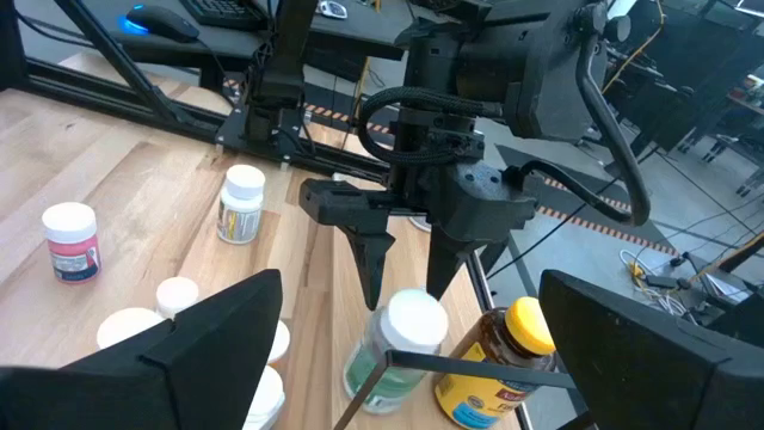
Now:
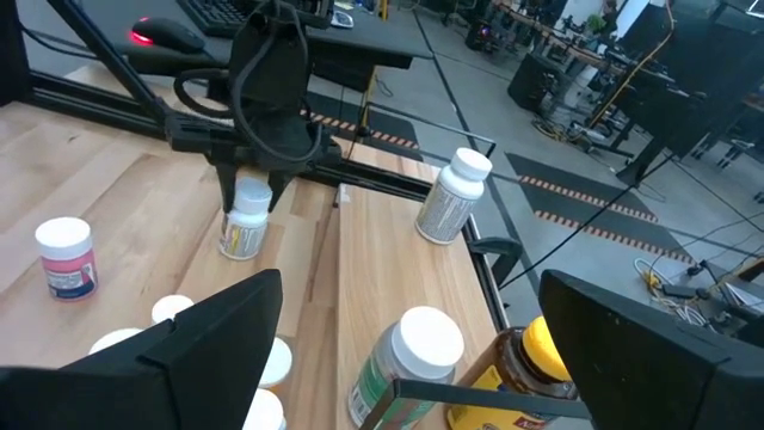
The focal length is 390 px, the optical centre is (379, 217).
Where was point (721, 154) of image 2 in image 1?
[707, 149]
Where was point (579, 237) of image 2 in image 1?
[566, 227]
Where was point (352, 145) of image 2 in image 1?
[346, 135]
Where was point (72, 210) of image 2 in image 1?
[73, 196]
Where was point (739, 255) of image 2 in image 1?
[720, 246]
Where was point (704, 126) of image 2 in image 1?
[690, 120]
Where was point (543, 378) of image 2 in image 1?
[524, 352]
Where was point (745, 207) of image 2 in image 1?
[727, 200]
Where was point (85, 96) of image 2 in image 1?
[81, 84]
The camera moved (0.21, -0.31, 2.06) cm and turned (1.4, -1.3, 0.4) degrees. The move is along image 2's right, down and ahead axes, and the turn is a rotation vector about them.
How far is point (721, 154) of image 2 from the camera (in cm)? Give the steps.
Match in image 1: (707, 149)
Lens distortion: small
Without the rotation = (707, 149) rotated by (-1.4, 1.3, -0.4) degrees = (721, 155)
Disparity in y = 155 − 154 = 1 px, too small to triangulate
Estimated depth ≈ 483.1 cm
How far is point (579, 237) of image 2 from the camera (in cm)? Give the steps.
Match in image 1: (566, 227)
Lens distortion: small
Without the rotation = (566, 227) rotated by (-1.4, 1.3, -0.4) degrees = (577, 235)
Disparity in x = 577 − 579 = -2 px, too small to triangulate
Estimated depth ≈ 270.3 cm
